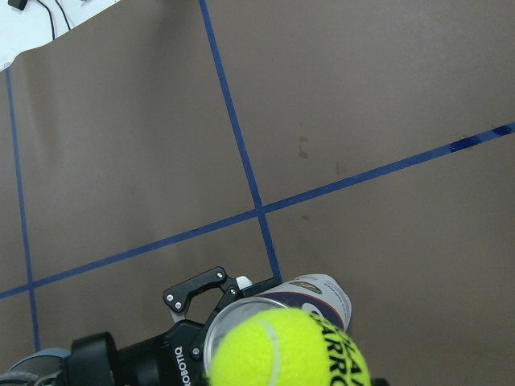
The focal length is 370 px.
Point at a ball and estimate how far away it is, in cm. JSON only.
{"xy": [285, 346], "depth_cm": 12.8}
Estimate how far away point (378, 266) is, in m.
0.41
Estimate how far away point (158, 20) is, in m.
0.56
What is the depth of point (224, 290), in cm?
33.1
